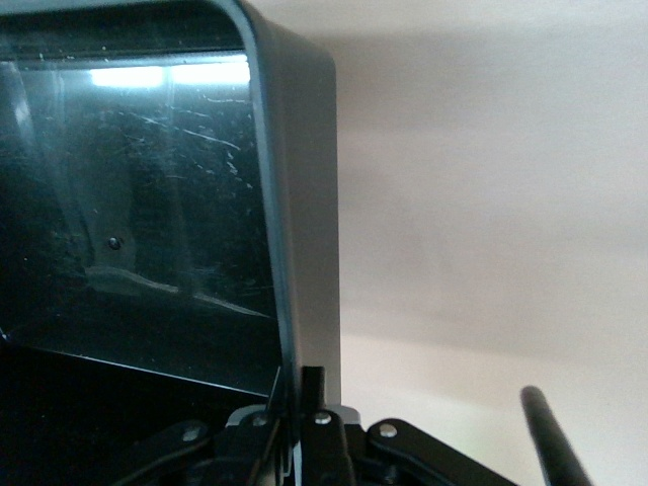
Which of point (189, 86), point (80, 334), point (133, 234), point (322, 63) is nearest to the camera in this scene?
point (322, 63)

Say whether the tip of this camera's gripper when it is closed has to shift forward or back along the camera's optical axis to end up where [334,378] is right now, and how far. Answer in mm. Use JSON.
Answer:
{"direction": "forward", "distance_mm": 30}

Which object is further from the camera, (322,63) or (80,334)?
(80,334)

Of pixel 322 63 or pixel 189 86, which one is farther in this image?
pixel 189 86

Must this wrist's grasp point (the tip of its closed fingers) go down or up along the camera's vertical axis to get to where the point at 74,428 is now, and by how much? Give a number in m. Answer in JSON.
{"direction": "down", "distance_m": 0.052}

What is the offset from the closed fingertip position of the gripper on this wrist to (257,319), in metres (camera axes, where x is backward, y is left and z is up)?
(-0.098, 0.035, 0.010)

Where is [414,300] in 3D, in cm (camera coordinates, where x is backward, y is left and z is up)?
(-35.5, -8.0, -5.0)

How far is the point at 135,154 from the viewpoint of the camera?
9.16 inches

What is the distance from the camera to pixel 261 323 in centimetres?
26.2

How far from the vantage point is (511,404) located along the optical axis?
0.393m

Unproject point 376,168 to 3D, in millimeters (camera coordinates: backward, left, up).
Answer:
(-297, -38, 58)

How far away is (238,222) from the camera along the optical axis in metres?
0.236

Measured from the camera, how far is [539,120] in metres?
0.252

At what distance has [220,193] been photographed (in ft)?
0.757

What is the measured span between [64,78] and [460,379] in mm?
404

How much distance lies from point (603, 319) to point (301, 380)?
297 mm

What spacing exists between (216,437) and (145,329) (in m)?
0.197

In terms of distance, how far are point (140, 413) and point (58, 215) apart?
0.481ft

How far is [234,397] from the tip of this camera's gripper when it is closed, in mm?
118

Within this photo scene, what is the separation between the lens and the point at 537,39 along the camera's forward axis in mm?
230

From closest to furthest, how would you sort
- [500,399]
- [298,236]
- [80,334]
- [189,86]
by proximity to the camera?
1. [298,236]
2. [189,86]
3. [80,334]
4. [500,399]

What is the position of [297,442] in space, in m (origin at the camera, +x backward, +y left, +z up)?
(-0.133, 0.010, -0.068)

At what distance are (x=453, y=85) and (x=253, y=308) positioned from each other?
0.196 m

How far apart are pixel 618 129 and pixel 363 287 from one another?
0.721ft

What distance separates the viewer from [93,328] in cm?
29.6

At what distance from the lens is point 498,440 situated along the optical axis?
1.398ft

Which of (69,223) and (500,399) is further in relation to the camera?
(500,399)
